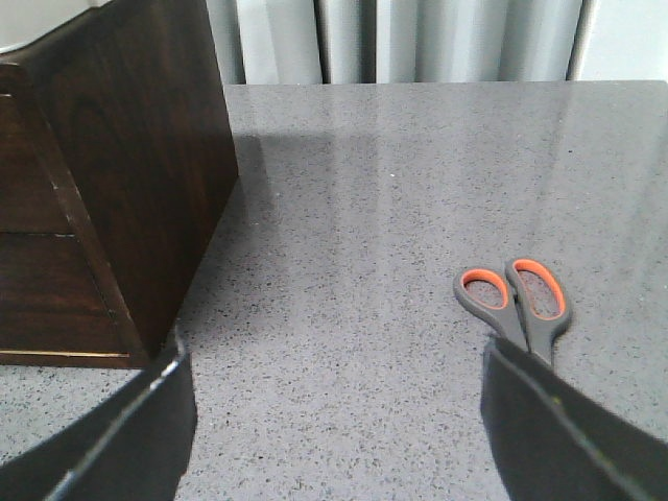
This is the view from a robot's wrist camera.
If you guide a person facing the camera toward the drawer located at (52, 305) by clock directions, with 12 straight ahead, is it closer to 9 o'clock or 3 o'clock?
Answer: 3 o'clock
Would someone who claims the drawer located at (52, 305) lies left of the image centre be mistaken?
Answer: no
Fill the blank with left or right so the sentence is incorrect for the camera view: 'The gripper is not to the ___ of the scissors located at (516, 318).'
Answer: left
